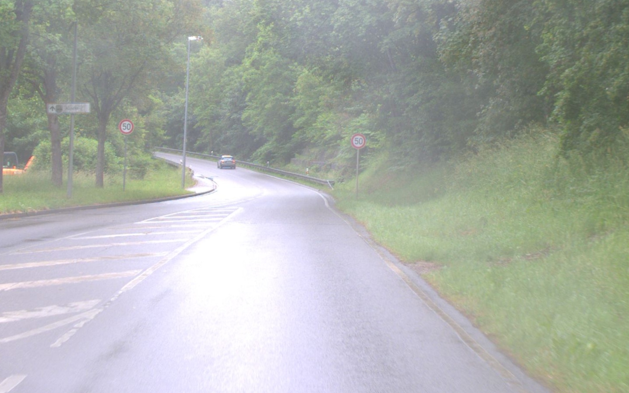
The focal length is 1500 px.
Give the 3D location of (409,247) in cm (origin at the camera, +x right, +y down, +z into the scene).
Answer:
(150, 80, 2381)

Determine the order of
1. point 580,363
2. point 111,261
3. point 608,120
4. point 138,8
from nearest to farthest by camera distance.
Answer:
point 580,363 < point 111,261 < point 608,120 < point 138,8

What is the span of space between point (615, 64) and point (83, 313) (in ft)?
47.8

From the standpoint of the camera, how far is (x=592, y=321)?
13.6 metres

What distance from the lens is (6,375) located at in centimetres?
997

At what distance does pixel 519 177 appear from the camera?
3534 cm

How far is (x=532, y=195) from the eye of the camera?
30.6 m

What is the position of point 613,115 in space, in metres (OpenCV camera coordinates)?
(5.20, -1.40, 26.29)

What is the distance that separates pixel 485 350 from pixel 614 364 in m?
1.64

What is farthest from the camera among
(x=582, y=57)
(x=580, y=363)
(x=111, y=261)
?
(x=582, y=57)

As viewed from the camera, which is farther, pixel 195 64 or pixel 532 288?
pixel 195 64

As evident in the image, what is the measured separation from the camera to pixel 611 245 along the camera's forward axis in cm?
2089

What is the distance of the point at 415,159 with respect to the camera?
244 ft

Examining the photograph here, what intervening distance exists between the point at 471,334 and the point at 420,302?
3004mm

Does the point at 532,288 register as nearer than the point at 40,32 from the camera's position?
Yes

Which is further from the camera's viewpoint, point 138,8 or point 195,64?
point 195,64

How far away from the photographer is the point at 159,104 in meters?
65.6

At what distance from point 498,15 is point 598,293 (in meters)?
21.6

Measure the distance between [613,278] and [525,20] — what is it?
64.2 ft

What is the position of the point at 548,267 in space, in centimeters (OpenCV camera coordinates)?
(289, 88, 1869)

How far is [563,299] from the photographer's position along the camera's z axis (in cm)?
1530

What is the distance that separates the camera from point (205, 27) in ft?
211

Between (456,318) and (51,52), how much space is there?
38.4m
